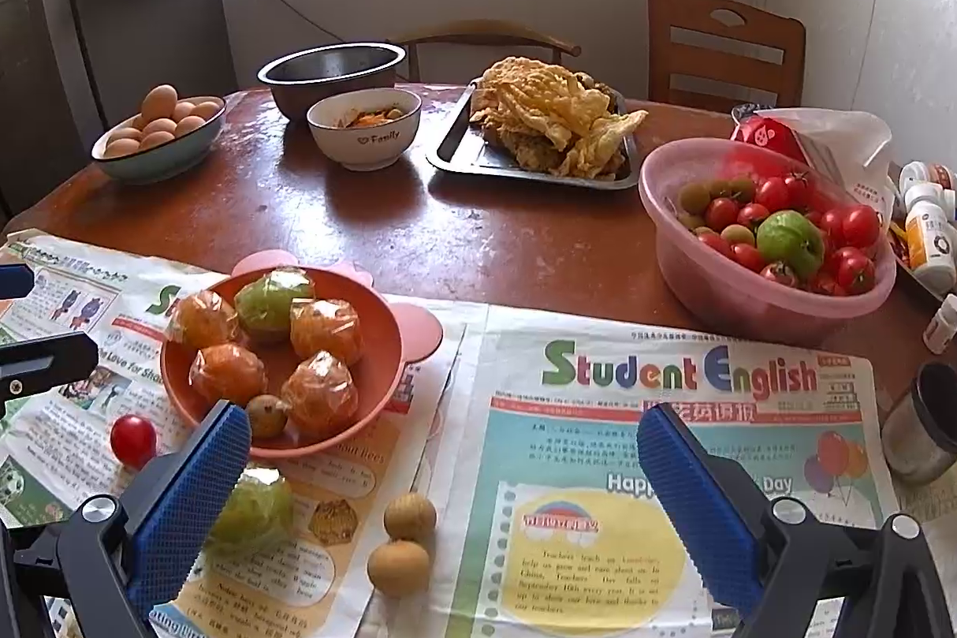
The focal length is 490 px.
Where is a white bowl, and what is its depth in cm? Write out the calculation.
Location: (371, 147)
Edge pixels: (310, 129), (417, 129)
Apparent size = 417 − 310 = 107 px
Actual size ≈ 10.0 cm
Depth = focal length × actual size / apparent size = 490 × 10.0 / 107 = 45.8 cm
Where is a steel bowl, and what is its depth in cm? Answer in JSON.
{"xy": [340, 62], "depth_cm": 63.2}
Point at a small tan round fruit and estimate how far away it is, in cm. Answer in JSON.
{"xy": [398, 568], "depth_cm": 16.9}
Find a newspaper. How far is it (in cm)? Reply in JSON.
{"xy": [258, 636], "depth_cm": 15.8}
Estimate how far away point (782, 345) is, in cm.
25.2
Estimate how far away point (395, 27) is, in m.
1.175
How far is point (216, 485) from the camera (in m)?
0.090
